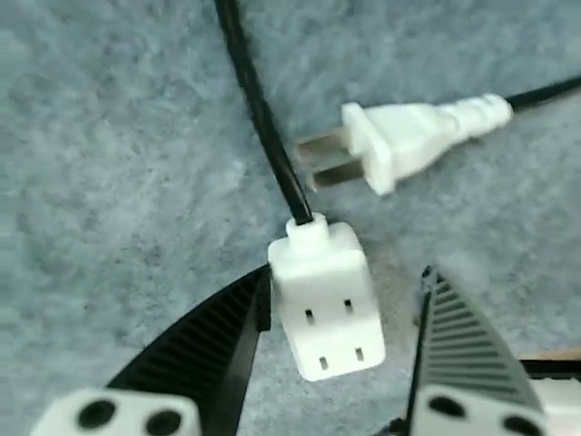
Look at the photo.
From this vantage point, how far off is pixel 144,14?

About 9.0 centimetres

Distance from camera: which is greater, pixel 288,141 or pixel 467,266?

Pixel 467,266

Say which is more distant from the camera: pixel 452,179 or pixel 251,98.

Pixel 452,179

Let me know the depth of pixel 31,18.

About 8.8 centimetres

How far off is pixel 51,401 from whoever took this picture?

About 16.0 centimetres

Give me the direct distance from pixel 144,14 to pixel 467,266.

About 12.3 centimetres

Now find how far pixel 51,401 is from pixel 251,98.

About 14.4 centimetres

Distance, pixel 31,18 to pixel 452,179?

About 11.3 centimetres

